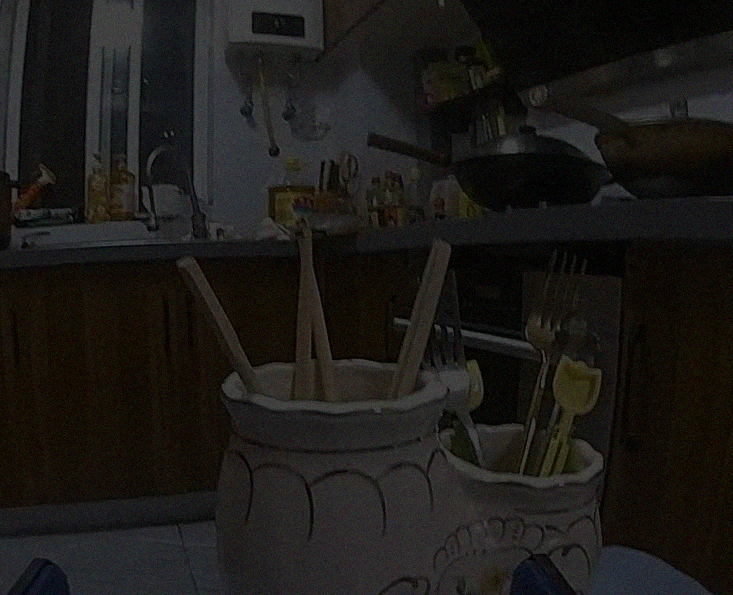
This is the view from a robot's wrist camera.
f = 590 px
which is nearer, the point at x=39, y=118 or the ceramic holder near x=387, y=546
The ceramic holder near x=387, y=546
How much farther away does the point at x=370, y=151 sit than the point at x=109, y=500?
Roughly 0.58 metres
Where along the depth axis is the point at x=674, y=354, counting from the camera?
Roughly 0.59 metres
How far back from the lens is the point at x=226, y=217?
Roughly 2.05 metres
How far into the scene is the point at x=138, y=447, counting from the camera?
Roughly 1.44 metres
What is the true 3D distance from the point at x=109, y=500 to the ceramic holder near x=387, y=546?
Roughly 1.49 metres
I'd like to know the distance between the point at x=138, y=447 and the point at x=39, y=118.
Roughly 1.33 metres
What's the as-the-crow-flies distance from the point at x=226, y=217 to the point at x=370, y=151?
Roughly 0.55 metres
